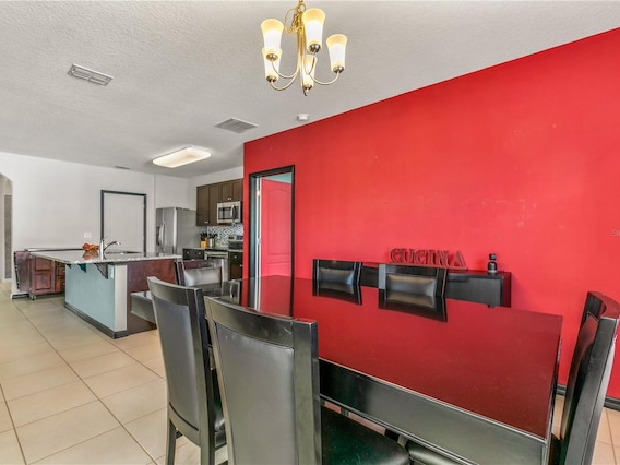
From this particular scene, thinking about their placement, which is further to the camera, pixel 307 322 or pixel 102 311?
pixel 102 311

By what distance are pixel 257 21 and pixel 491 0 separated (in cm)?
143

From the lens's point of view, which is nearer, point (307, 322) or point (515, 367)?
point (307, 322)

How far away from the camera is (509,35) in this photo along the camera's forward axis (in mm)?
2231

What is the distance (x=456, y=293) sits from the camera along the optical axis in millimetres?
2541

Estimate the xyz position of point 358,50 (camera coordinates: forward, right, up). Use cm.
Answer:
(237, 37, 138)

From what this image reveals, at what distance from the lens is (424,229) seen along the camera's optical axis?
3.07 meters

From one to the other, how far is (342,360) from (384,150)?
2802 mm

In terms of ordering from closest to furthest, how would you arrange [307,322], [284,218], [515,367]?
[307,322] < [515,367] < [284,218]

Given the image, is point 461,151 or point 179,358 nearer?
point 179,358

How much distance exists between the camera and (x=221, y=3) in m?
1.86

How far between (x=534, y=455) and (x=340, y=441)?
24.5 inches

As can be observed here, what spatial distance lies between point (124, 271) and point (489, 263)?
3785 millimetres

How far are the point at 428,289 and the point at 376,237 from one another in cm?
133

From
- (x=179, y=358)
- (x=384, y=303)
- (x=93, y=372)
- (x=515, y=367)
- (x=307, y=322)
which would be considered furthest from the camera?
(x=93, y=372)

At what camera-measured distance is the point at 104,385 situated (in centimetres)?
245

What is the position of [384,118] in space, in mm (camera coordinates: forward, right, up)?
(3347, 792, 1213)

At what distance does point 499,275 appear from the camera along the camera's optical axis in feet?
7.99

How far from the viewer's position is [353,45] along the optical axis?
2.31m

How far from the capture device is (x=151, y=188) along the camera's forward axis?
24.0 feet

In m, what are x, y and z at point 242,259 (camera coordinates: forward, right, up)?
(5.40, -1.17, -0.47)

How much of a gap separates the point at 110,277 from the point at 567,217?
445cm

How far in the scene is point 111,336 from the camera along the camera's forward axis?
11.6ft
